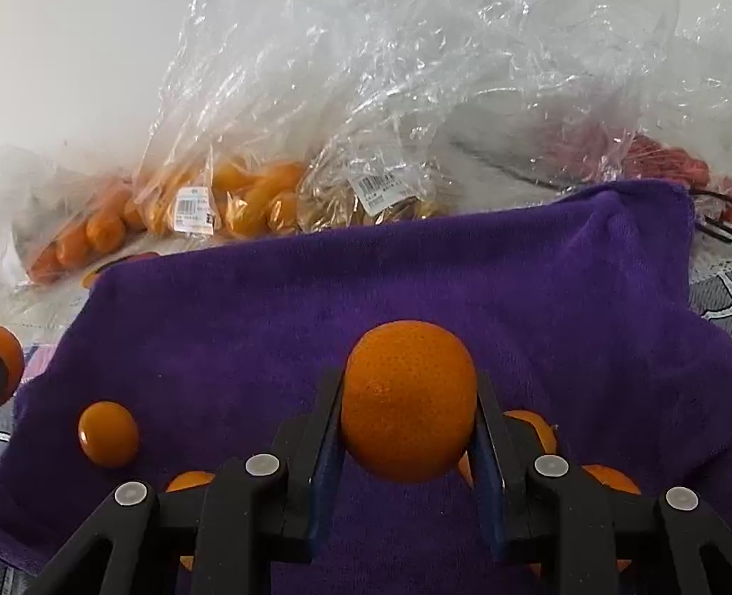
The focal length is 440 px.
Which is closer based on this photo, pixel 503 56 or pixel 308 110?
pixel 503 56

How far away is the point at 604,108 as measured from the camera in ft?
0.682

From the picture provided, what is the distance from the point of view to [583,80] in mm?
197

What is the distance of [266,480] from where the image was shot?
0.245ft

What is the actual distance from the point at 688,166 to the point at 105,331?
0.412 m

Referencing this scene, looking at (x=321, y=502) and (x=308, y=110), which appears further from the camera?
(x=308, y=110)

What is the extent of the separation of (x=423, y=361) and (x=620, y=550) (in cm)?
5.9

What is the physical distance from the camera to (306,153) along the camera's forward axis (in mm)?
332

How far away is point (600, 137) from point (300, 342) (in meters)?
0.214

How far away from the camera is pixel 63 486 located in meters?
0.177

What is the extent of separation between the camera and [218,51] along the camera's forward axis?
0.283 metres

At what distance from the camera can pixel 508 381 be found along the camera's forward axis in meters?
0.181

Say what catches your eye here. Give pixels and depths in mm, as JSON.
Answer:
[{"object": "glossy small mandarin", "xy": [108, 433], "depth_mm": 178}]

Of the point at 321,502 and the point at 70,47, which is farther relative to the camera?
the point at 70,47

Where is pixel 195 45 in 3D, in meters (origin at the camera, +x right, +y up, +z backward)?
(-0.134, 0.186, -0.275)

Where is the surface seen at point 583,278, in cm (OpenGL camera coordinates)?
(11.2, 0.9, -20.8)

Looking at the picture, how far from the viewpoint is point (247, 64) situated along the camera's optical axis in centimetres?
29.7

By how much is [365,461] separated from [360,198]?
0.209m
